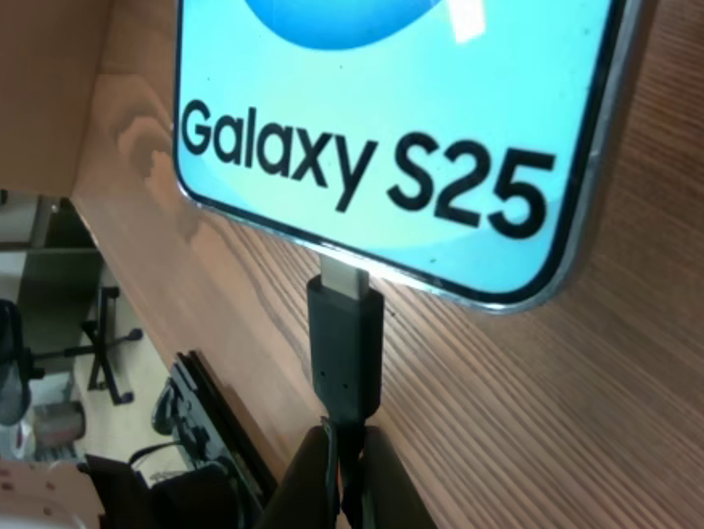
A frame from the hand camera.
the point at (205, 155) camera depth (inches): 3.2
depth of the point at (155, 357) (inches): 82.3
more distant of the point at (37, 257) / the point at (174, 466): point at (37, 257)
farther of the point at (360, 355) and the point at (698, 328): point at (698, 328)
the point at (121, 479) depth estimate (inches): 15.1
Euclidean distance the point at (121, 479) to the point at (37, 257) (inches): 81.6
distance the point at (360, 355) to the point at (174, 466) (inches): 17.6
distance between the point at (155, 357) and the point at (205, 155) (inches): 85.9
